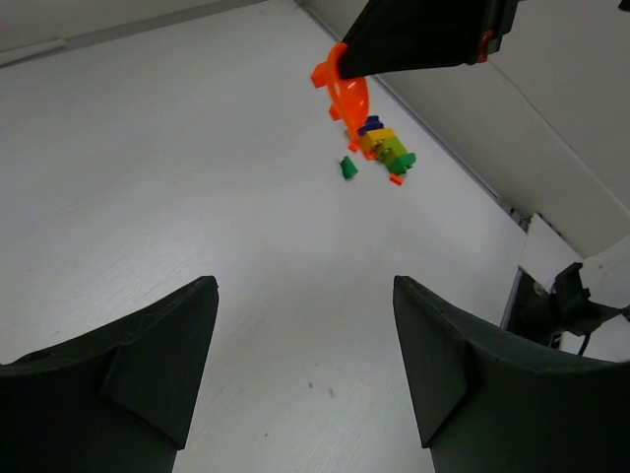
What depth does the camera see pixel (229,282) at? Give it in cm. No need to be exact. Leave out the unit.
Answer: 43
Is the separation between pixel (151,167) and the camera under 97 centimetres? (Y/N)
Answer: Y
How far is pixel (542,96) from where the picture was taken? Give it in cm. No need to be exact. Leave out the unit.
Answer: 71
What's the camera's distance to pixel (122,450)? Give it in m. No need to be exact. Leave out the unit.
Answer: 0.08
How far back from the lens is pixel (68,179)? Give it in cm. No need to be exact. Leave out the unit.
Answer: 40
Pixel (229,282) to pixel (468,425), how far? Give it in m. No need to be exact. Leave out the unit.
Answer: 0.38
